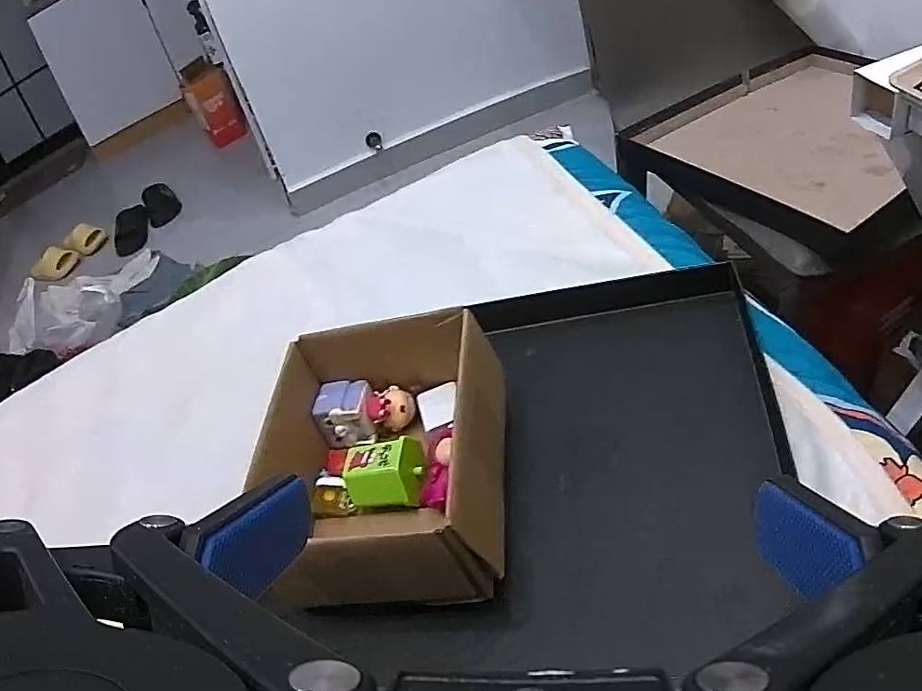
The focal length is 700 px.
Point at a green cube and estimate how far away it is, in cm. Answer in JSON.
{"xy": [383, 472], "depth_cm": 47.9}
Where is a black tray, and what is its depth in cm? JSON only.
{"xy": [642, 414], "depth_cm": 53.6}
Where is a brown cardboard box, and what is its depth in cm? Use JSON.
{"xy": [415, 552], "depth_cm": 38.7}
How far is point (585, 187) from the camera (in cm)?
77.5
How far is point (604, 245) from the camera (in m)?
0.692
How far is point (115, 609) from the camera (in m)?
0.077
